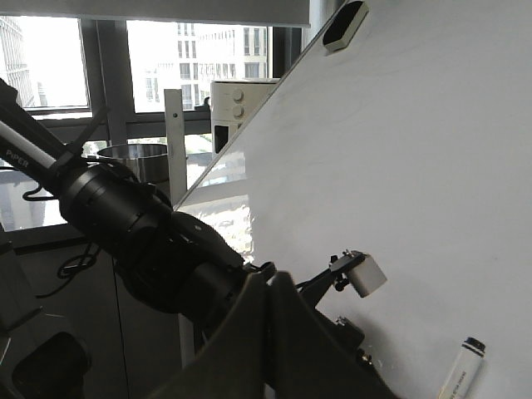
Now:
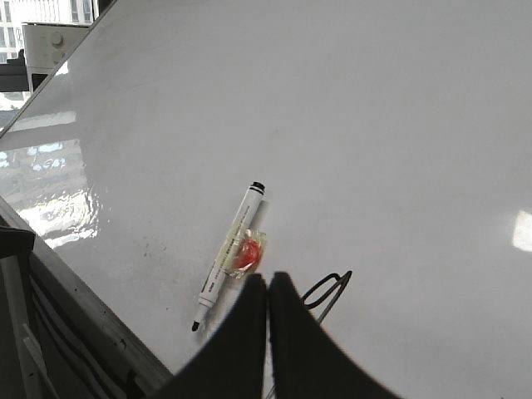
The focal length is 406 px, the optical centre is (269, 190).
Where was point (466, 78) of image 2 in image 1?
out of view
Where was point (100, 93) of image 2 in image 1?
[278, 166]
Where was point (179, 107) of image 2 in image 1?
[362, 199]
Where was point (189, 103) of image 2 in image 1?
[375, 197]
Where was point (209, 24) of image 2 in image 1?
[399, 102]
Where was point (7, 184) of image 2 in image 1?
hidden
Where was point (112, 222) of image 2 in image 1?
hidden
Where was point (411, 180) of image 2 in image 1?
out of view
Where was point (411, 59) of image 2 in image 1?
out of view
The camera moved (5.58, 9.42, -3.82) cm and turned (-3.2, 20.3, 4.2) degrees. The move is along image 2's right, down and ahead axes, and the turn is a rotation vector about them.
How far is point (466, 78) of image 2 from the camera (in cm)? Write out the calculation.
In image 1: out of view, so can't triangulate
Depth by eye: about 34.9 cm
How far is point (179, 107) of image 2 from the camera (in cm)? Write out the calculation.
In image 1: (362, 199)
Lens distortion: small
With the camera's turn undone = (362, 199) rotated by (3.2, -20.3, -4.2) degrees = (216, 175)
Parallax in y = 175 - 107 = 68 px
Pixels from centre = 175 - 190 = -15 px
Depth = (focal length * move down - pixels from centre * move ahead) / parallax = (406 * 9.42 - (-15) * (-3.82)) / 68 = (3824.52 - 57.3) / 68 = 3767.22 / 68 = 55.4 cm
